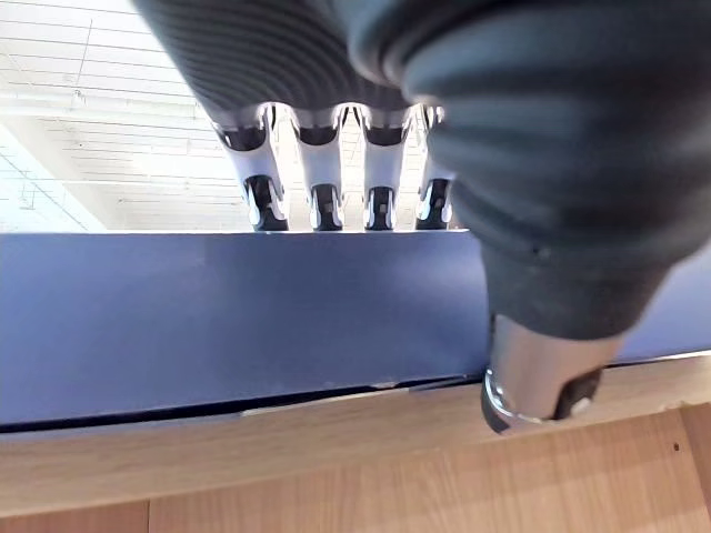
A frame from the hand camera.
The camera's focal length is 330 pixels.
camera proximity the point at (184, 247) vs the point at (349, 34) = point at (349, 34)
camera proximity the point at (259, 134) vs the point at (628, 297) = point at (628, 297)
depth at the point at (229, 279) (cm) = 10.2
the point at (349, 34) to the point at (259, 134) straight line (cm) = 5.1
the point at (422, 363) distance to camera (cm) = 9.4
